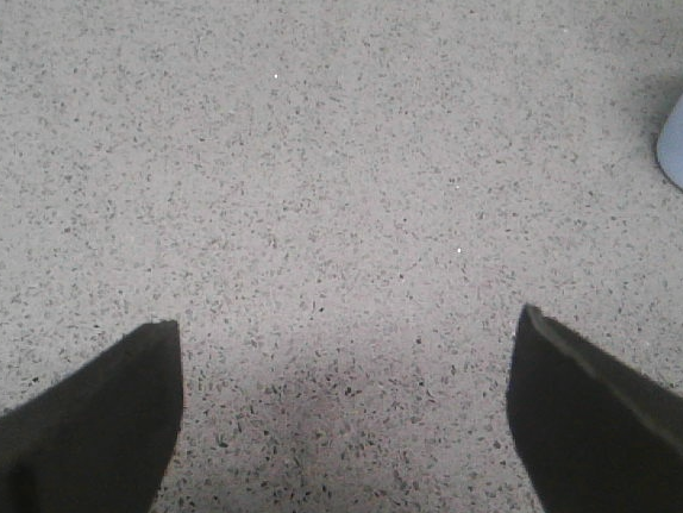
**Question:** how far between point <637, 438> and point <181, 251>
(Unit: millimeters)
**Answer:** 236mm

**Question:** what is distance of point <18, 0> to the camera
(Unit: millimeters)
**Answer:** 336mm

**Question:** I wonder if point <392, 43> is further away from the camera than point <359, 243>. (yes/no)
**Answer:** yes

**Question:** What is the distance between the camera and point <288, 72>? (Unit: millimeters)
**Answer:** 337mm

